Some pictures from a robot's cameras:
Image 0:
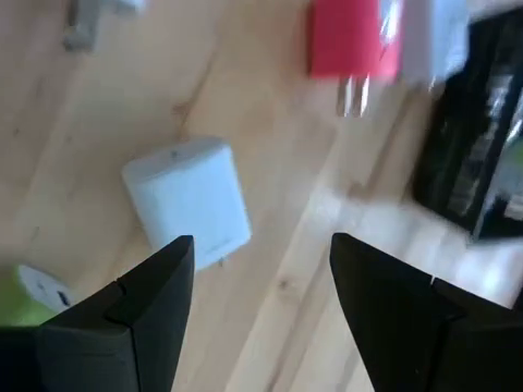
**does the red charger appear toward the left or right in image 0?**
right

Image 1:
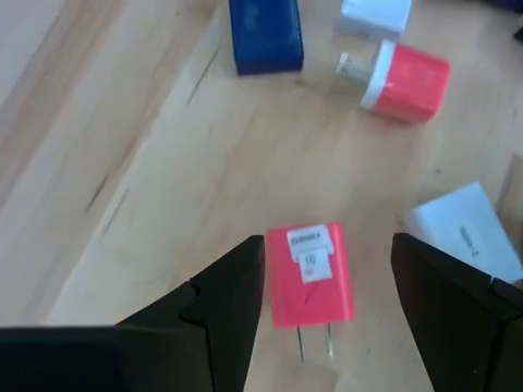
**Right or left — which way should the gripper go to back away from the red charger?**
left

